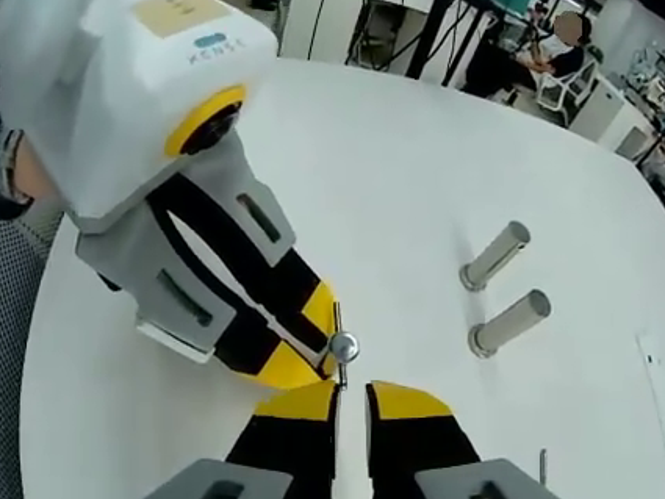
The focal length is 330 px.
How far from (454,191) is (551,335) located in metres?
0.166

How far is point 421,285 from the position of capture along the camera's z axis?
23.3 centimetres

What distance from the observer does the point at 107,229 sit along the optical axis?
3.59 inches

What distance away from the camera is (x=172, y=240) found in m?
0.112

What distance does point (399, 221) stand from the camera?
265 mm

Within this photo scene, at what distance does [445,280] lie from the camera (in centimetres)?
24.0

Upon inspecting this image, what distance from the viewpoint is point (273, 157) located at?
276 mm

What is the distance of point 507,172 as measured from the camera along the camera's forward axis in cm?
35.8

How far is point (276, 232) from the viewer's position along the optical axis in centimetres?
14.5

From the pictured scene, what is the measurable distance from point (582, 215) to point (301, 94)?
0.403 meters

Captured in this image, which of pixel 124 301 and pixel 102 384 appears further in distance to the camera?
pixel 124 301

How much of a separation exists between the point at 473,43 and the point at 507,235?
2.009 metres

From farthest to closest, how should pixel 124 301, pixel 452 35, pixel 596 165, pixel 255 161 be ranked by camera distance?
pixel 452 35
pixel 596 165
pixel 255 161
pixel 124 301

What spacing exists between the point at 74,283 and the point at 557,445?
1.190 ft

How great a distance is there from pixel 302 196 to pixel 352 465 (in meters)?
0.194

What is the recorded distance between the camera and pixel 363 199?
27.0 centimetres

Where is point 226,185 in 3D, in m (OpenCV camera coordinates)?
(-0.044, -0.026, 0.131)

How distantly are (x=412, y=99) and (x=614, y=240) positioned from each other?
14.28 inches

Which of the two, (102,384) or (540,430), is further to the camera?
(540,430)

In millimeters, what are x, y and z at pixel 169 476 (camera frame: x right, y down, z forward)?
(-84, 119, 127)

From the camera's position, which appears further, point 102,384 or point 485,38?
point 485,38

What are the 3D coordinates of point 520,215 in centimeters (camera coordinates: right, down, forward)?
(20.2, -3.6, 31.4)

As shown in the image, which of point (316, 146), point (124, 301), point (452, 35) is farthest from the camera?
point (452, 35)
